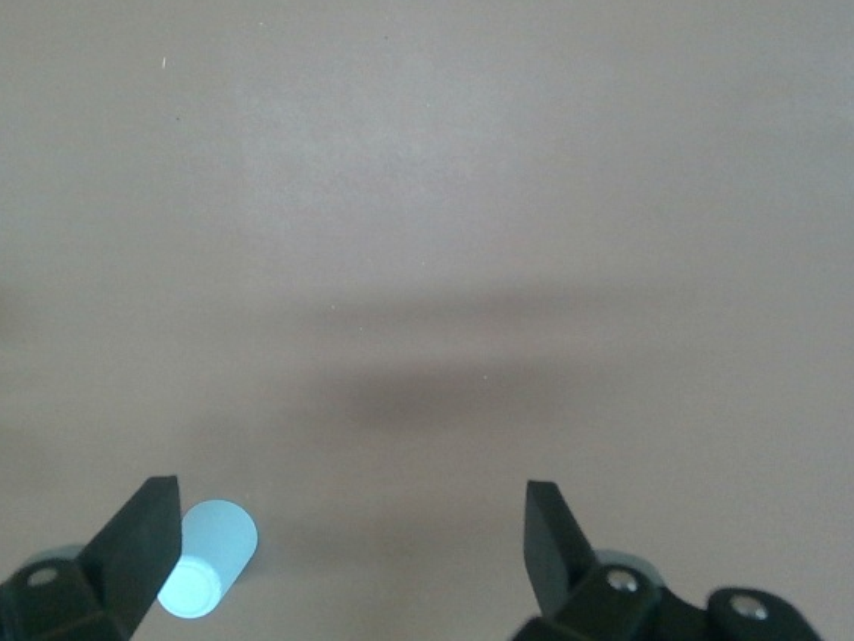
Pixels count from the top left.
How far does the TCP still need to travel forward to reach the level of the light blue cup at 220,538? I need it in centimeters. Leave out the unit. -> 33.5
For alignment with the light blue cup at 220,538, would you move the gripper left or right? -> left
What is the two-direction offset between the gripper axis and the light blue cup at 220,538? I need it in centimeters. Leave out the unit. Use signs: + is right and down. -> (-14.4, 21.1)
